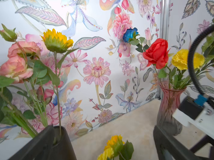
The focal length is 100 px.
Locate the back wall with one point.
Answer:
(97, 32)

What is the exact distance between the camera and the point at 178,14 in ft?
1.895

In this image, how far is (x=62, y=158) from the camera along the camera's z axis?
0.822 ft

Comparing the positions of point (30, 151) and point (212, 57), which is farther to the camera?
point (212, 57)

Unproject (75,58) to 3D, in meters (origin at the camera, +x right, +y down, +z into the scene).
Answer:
(-0.137, -0.091, 0.438)

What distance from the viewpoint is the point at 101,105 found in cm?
56.3

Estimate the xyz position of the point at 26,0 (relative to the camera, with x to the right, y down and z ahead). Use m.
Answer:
(-0.270, -0.249, 0.315)

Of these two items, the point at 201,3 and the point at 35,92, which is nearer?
the point at 35,92

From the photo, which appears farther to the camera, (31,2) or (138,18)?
(138,18)

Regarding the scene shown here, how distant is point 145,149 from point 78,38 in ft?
1.685

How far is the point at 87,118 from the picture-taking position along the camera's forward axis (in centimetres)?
53.6

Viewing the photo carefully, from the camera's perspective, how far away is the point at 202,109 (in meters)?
0.187

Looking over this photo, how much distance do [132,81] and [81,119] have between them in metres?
0.360

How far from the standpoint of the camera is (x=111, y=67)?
0.539m

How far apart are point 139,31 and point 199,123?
0.517 metres

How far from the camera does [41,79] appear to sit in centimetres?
27.0

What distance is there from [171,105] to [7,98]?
538mm

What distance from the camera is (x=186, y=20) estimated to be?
1.816 feet
